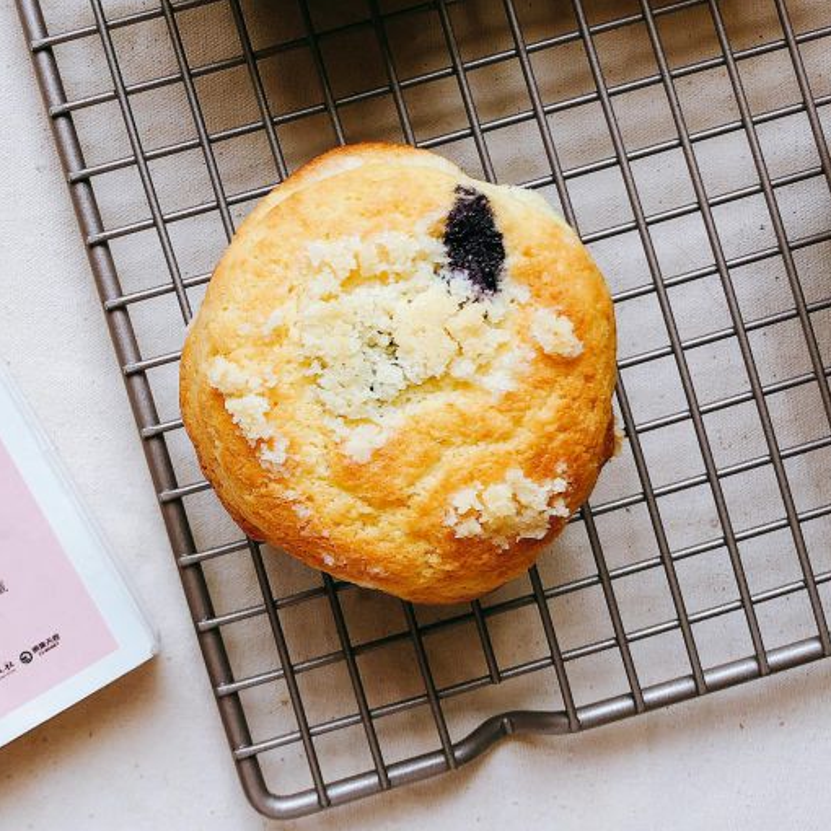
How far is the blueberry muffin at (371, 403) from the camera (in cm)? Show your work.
Endpoints: (403, 144), (406, 602)
True size ≈ 7.6 cm
Apparent size = √((406 - 403)² + (602 - 144)²) = 458 px
Focal length ≈ 2860 px
Distance = focal length · true size / apparent size = 2860 · 7.6 / 458 = 47.5 cm
